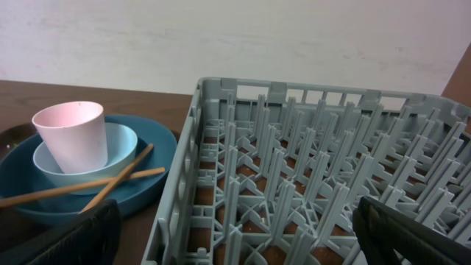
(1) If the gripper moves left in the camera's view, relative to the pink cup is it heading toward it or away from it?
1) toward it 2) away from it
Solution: 1
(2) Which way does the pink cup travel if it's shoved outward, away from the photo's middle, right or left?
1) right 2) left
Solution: 2
